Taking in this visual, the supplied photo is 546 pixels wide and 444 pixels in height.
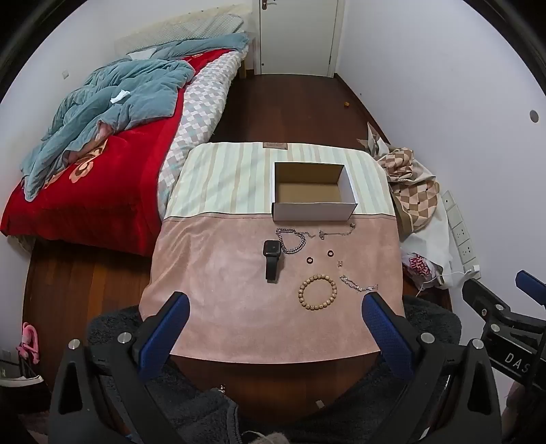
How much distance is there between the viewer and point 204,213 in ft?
1.58

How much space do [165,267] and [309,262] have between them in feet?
1.03

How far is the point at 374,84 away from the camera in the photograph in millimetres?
1231

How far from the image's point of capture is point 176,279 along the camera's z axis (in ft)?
1.32

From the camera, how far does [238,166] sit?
559 millimetres

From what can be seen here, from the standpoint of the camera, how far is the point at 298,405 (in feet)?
2.01

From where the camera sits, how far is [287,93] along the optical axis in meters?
1.69

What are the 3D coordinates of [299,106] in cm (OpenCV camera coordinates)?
(21.5, -107.2, 155.8)

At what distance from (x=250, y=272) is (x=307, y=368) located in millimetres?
557

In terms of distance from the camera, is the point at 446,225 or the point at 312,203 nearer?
the point at 312,203

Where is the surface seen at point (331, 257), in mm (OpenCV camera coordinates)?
(124, 55, 443)

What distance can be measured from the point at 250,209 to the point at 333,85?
220.4 cm

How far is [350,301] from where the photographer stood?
39.6 cm

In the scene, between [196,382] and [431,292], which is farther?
[431,292]

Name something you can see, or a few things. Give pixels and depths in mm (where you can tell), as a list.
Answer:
- cloth-covered table (218, 273): 420 mm
- bed (102, 143)
- white door (300, 34)
- thin chain (336, 233)
- thick silver chain (290, 241)
- silver bracelet (358, 284)

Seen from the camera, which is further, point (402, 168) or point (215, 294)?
point (402, 168)

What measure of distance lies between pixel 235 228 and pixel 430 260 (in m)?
0.78

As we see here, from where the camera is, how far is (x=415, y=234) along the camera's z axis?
79.9cm
